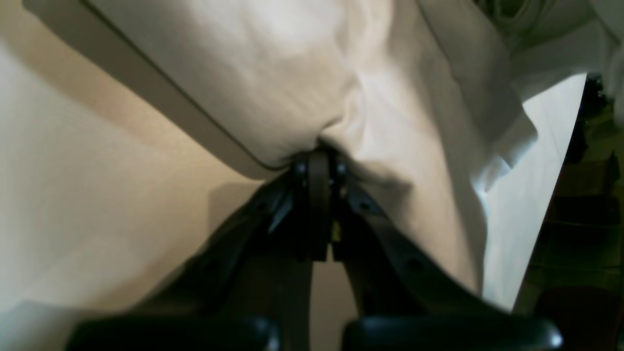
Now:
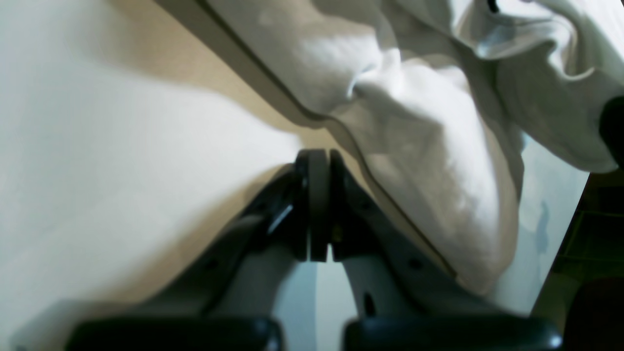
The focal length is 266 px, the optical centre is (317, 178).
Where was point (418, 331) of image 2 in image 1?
on the gripper
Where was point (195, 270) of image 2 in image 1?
on the gripper
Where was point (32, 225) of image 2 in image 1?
out of view
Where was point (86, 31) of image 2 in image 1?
out of view
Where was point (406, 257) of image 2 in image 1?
on the gripper
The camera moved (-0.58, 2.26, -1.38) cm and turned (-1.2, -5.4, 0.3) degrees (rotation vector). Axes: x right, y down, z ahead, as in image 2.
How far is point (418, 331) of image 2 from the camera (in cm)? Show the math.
In image 1: it moves with the camera, so can't triangulate
Depth by eye ≈ 3.9 cm
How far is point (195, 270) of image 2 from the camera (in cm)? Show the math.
In image 1: it moves with the camera, so can't triangulate
Depth by eye ≈ 6.1 cm
